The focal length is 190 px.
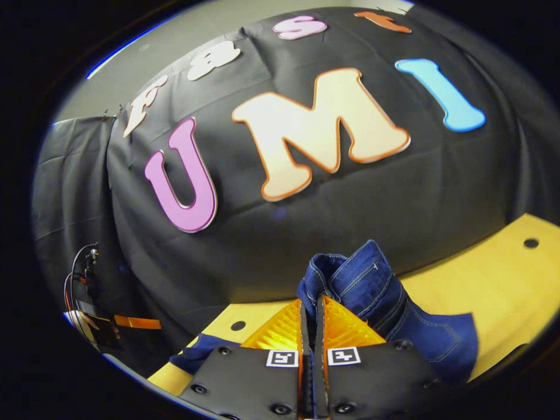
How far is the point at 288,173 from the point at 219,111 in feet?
1.22

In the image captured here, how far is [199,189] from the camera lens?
0.61m

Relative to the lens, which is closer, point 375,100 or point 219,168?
point 375,100

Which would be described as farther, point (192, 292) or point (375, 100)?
point (192, 292)

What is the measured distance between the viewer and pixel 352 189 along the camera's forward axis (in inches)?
18.96

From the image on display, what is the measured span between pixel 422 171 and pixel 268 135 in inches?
18.23

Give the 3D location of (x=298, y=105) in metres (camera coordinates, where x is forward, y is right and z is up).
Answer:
(0.472, 0.040, 0.352)

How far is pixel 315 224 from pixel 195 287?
0.65 m

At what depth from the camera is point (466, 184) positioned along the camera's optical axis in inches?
14.11

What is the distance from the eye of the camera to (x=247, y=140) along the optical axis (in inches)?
21.38

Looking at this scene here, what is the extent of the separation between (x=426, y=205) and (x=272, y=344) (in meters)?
0.57

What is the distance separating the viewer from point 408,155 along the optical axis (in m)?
0.41

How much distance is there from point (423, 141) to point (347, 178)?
269 millimetres

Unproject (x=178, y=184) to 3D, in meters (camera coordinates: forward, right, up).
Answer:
(0.641, -0.399, 0.111)

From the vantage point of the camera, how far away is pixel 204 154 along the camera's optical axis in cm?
58.6

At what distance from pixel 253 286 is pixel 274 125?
0.64 meters

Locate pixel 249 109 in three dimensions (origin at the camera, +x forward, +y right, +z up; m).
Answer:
(0.512, -0.112, 0.362)

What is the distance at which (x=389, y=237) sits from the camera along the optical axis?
0.48 m

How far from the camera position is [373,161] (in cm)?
44.3

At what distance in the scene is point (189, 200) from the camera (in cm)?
64.3
